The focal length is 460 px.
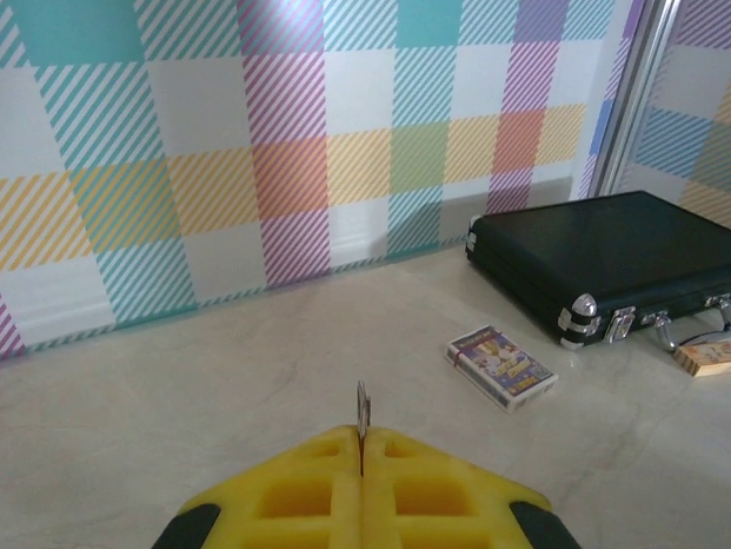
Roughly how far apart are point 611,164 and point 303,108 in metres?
0.553

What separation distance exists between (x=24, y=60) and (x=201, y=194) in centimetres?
18.1

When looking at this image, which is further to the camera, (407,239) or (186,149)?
(407,239)

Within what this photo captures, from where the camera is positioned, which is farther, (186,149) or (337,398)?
(186,149)

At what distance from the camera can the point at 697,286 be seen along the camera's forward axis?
1.585 feet

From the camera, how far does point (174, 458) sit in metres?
0.354

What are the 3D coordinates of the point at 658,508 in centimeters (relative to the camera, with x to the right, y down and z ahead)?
(21.2, 16.9, 33.2)

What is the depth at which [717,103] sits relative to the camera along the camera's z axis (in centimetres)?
64.7

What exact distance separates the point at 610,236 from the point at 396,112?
294 millimetres

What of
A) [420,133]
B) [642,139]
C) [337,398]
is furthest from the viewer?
[642,139]

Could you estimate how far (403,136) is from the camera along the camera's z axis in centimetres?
57.8

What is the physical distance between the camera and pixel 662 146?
0.723m

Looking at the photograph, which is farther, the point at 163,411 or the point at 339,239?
the point at 339,239

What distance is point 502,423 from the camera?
1.290ft

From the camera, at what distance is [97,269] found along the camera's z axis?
0.471 meters

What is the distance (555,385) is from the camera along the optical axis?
0.432 meters

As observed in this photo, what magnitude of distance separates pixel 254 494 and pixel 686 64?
0.837 metres

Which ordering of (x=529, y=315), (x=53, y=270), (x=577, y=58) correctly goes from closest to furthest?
(x=53, y=270), (x=529, y=315), (x=577, y=58)

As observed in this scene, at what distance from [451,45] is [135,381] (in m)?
0.503

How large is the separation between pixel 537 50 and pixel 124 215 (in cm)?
55.1

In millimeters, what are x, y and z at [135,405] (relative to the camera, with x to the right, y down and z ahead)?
(-201, 115, 398)

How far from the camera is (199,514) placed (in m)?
0.061

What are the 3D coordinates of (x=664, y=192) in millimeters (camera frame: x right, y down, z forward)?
(475, -130, 737)
